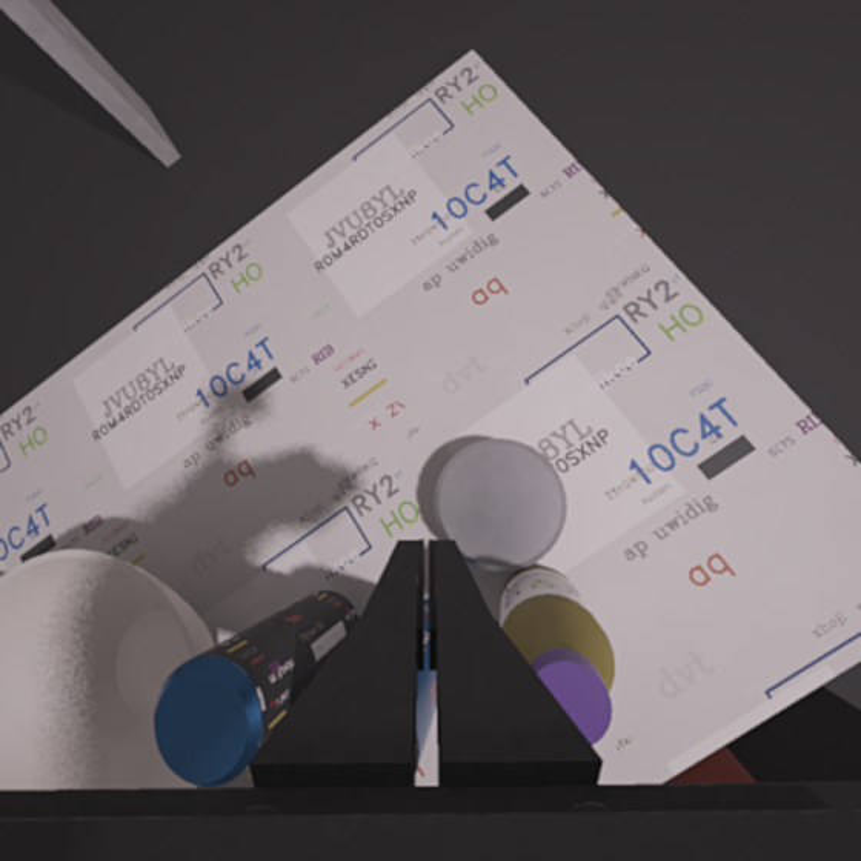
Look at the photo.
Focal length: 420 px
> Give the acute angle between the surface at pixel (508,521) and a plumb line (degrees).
roughly 90°
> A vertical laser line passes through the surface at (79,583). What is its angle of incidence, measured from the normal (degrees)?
roughly 57°
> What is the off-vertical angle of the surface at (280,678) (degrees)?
roughly 0°
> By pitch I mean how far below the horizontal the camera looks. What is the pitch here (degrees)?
roughly 77°
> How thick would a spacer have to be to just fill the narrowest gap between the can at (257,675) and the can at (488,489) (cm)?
roughly 8.8 cm
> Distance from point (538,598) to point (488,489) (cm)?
roughly 8.0 cm
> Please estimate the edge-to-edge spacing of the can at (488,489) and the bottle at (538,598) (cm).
roughly 0.5 cm
